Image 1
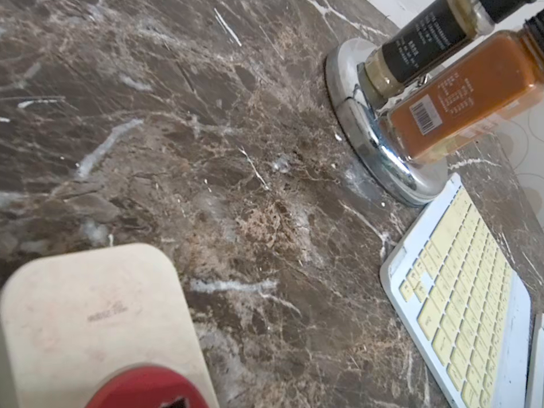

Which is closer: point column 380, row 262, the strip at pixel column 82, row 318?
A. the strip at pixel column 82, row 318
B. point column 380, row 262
A
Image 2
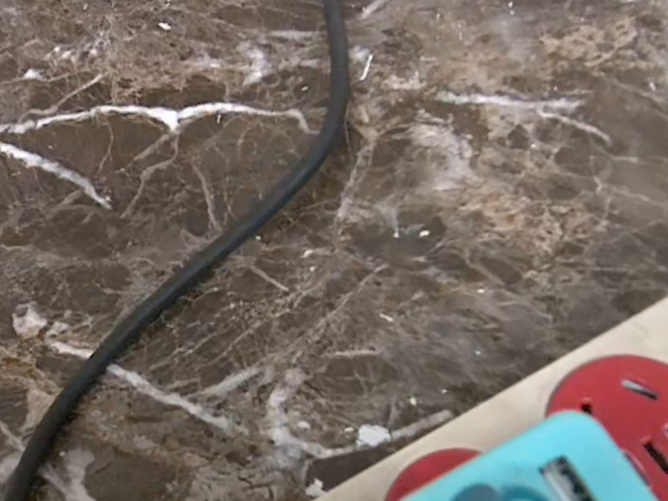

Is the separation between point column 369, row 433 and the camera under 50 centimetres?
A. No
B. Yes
B
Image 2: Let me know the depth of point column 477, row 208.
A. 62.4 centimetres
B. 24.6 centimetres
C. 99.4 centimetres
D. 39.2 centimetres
B
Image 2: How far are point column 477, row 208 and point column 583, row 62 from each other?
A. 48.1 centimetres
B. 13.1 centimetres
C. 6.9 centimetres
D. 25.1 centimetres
C
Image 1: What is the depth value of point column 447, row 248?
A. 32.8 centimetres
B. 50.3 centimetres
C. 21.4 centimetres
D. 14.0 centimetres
A
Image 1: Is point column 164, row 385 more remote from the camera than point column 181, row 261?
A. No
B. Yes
A
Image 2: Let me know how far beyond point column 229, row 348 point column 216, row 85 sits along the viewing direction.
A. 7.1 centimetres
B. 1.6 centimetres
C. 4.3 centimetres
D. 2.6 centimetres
A
